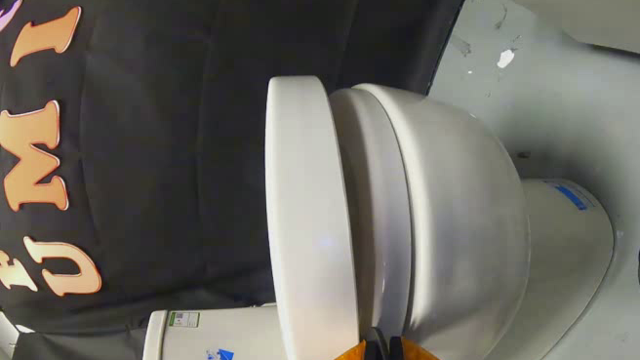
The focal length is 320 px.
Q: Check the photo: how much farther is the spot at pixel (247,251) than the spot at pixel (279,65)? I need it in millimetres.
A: Estimated 359 millimeters.
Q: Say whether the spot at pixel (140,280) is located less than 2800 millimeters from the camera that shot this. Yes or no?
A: yes
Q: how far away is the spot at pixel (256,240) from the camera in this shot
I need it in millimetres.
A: The camera is 1240 millimeters from the spot at pixel (256,240).
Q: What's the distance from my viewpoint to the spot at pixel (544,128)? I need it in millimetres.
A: 486 millimeters.
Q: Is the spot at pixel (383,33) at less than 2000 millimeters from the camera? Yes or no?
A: yes
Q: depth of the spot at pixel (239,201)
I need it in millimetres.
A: I'd say 1116 millimeters.
